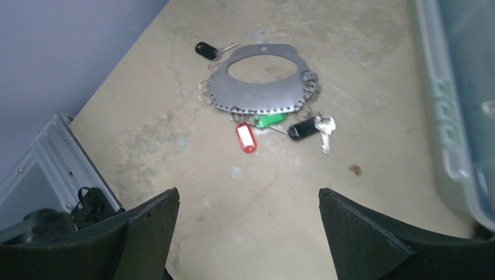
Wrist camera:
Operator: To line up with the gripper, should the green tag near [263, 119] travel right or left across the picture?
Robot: left
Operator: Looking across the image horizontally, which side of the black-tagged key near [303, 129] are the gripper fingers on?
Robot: left
